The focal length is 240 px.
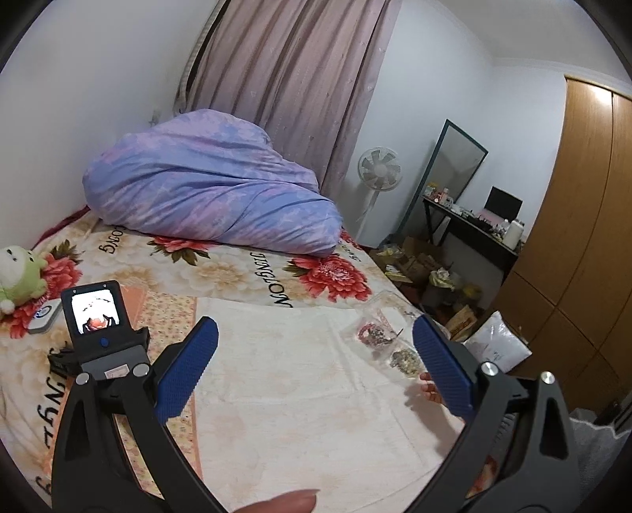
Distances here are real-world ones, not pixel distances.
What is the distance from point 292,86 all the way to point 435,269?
67.96 inches

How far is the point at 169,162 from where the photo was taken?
1.810 feet

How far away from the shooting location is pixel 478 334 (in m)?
1.150

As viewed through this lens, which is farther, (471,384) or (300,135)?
(300,135)

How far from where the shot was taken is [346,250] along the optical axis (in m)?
1.024

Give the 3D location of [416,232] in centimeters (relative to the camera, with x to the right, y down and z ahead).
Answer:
(93.6, -20.4, 210.4)

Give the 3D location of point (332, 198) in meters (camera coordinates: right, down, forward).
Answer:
(0.133, -0.417, 1.760)

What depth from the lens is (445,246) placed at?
214.7 centimetres

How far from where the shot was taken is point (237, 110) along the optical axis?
132.4cm

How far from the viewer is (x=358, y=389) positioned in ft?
1.285

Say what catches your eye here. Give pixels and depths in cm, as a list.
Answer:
- bed [245,276]: 59.0 cm
- white cloth [300,395]: 35.3 cm

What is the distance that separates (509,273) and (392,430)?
4.465 feet

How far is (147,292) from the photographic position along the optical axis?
39.8 centimetres

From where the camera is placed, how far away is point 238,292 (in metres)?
0.526

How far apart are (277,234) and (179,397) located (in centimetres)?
67.0

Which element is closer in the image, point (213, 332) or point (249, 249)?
point (213, 332)

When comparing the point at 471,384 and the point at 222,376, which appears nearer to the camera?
the point at 471,384

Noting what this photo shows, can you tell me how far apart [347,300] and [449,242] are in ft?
6.309
